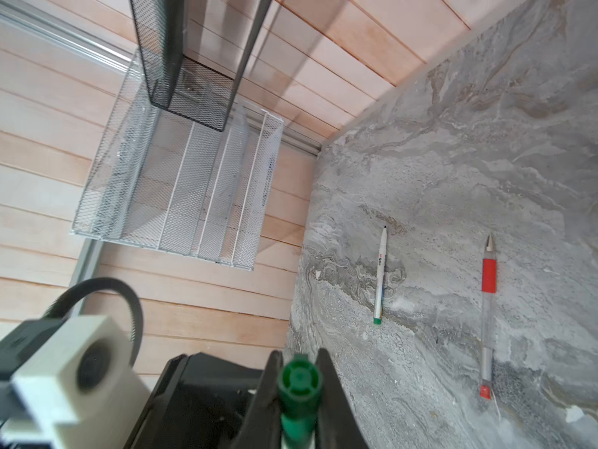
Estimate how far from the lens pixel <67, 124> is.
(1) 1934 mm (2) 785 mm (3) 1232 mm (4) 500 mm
4
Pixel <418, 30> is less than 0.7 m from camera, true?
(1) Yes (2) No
1
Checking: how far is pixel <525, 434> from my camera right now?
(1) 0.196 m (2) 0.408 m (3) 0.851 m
1
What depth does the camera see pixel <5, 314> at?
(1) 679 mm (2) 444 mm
2
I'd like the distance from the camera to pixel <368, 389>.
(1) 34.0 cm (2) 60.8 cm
1
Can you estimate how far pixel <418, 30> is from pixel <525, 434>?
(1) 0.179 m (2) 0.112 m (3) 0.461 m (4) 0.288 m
3
